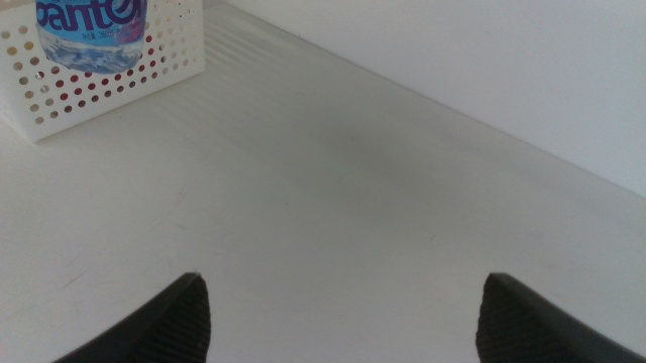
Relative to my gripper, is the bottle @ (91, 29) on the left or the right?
Left.
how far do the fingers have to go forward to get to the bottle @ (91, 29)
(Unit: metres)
0.302m.
